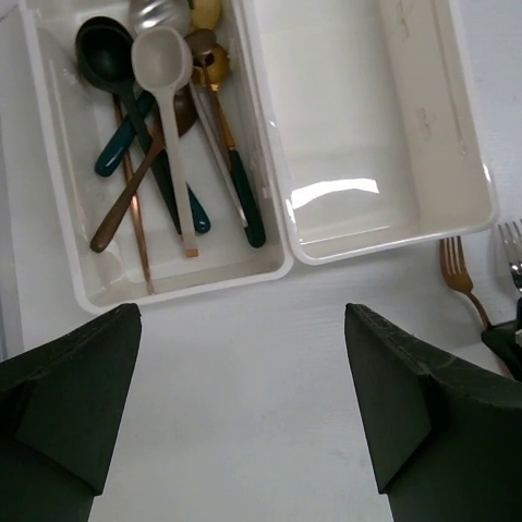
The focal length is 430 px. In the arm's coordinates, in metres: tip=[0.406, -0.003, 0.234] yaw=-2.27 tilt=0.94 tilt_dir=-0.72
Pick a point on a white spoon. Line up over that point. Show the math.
White spoon: at (161, 58)
Spot straight below the gripper: (242, 298)
Gap right in the picture: about -0.062 m
Gap up in the picture: about 0.187 m
Picture right, in the arm's axes = (cos(yaw), sin(yaw)) = (cos(-2.27), sin(-2.27)) = (-0.644, -0.765)
Picture up, in the arm's axes = (-sin(yaw), cos(yaw)) = (0.765, -0.644)
Move = gap right * picture right + gap up * picture up = -0.062 * (-0.644, -0.765) + 0.187 * (0.765, -0.644) = (0.183, -0.073) m
Goal = tip + move = (0.406, -0.003) + (0.183, -0.073) = (0.589, -0.076) m
Length of the move = sqrt(0.183^2 + (-0.073)^2) = 0.197 m
Lined up before moving (within 0.02 m)? 0.197 >= 0.02, so no
